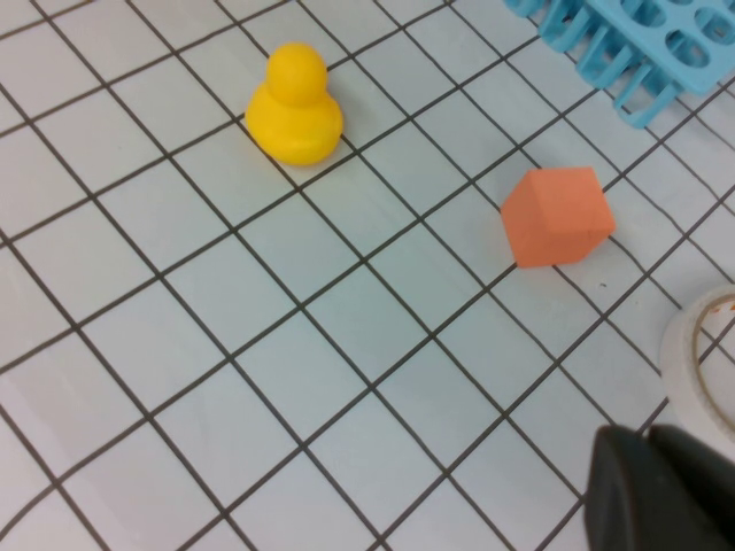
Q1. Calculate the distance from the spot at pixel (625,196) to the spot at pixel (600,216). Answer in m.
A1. Roughly 0.073 metres in a straight line.

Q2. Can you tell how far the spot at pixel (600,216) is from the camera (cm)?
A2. It's 33.6 centimetres away.

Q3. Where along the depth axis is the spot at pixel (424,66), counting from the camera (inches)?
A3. Estimated at 16.0 inches.

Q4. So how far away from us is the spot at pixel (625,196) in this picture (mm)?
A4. It's 397 millimetres away.

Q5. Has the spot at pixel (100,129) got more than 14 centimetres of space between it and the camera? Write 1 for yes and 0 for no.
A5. 1

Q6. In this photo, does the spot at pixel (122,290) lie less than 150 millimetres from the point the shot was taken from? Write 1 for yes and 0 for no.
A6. 0

